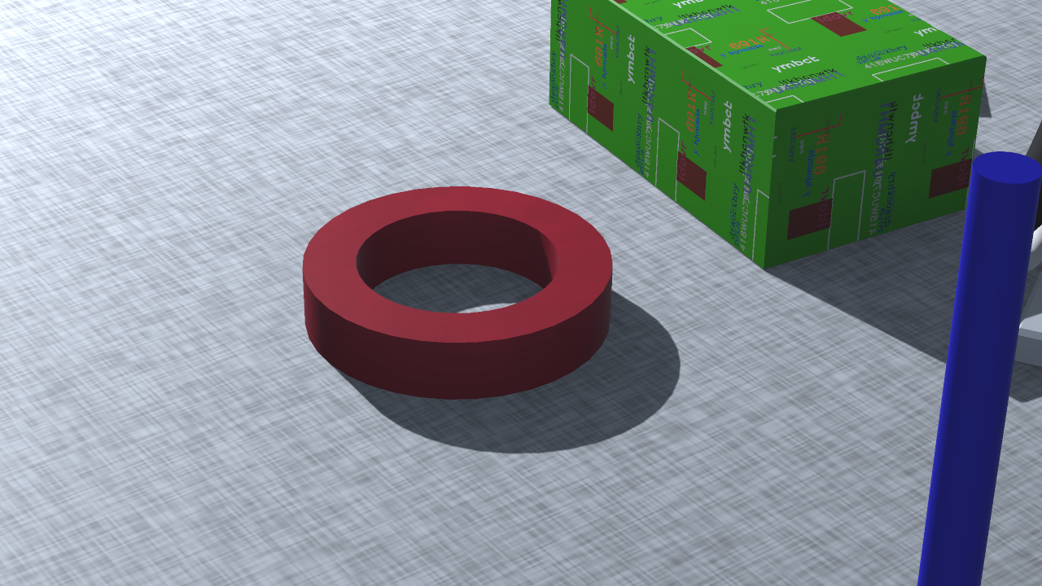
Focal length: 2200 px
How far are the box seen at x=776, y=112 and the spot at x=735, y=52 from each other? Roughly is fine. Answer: 53 mm
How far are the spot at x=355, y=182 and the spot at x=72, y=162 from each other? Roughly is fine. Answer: 122 mm
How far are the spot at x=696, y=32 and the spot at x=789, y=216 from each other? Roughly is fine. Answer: 88 mm
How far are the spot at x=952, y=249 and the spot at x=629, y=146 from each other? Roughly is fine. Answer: 144 mm
